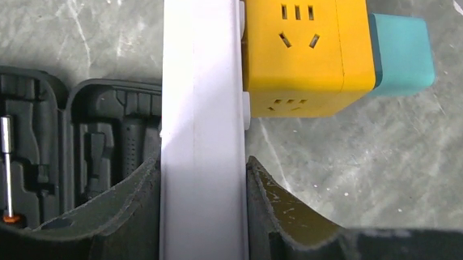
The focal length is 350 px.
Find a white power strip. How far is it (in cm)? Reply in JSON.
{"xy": [201, 45], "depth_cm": 13.0}
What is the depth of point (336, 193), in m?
0.29
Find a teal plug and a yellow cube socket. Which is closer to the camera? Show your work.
Teal plug: at (401, 55), depth: about 18.3 cm
Yellow cube socket: at (302, 45), depth: about 15.7 cm
Depths: 15.7 < 18.3
Closer to the camera: yellow cube socket
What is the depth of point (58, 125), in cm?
30.5
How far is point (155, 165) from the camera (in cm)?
12.5
